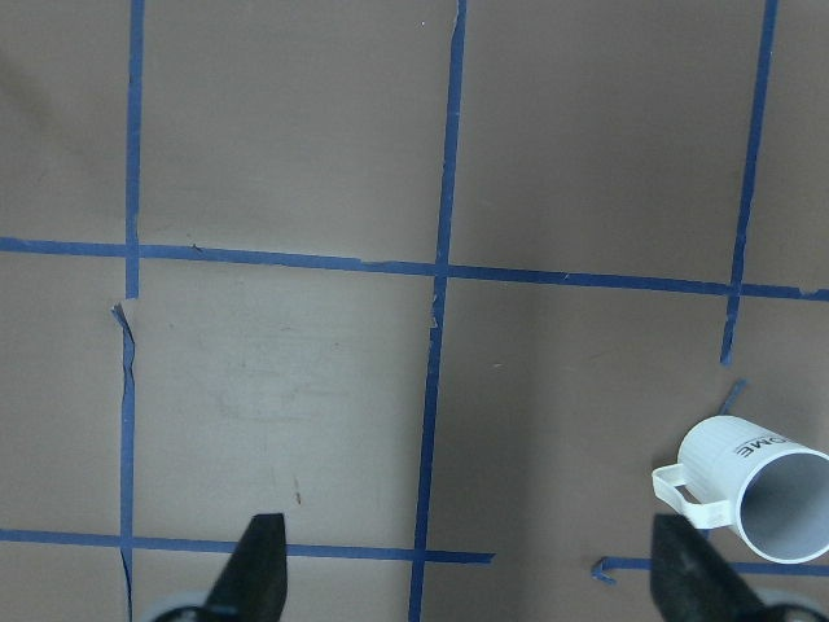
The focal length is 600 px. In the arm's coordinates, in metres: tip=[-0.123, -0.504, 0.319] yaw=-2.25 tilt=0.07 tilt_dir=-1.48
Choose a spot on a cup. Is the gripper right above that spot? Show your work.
Cup: pixel (775, 518)
Where the gripper would land: (416, 358)
Gap right in the picture ≈ 0.268 m
Gap up in the picture ≈ -0.122 m
Picture right, in the arm's axes = (cos(yaw), sin(yaw)) = (cos(-2.25), sin(-2.25)) = (-0.628, -0.778)
Picture up, in the arm's axes = (-sin(yaw), cos(yaw)) = (0.778, -0.628)
Move = gap right × picture right + gap up × picture up = 0.268 × (-0.628, -0.778) + (-0.122) × (0.778, -0.628) = (-0.263, -0.132) m
Goal = tip + move = (-0.123, -0.504) + (-0.263, -0.132) = (-0.386, -0.636) m
Distance to move = √((-0.263)² + (-0.132)²) = 0.294 m
Lined up (within 0.02 m)? 0.294 ≥ 0.02, so no
